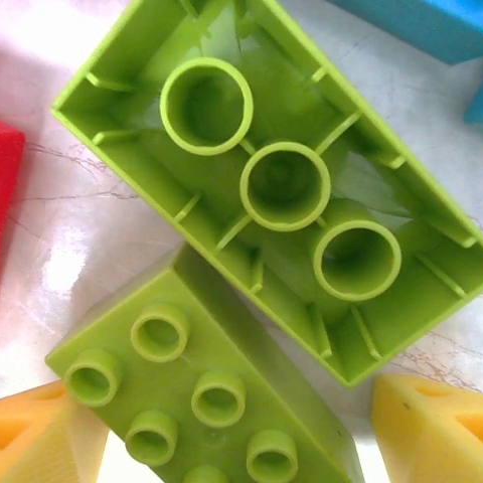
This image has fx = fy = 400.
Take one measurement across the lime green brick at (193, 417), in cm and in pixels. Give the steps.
Actual size ~ 3.3 cm
Endpoints: (141, 460), (279, 348)
Apparent size = sqrt((279 - 141)**2 + (460 - 348)**2) = 178 px
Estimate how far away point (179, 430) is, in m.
0.07
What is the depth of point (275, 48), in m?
0.07
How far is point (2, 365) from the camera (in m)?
0.10
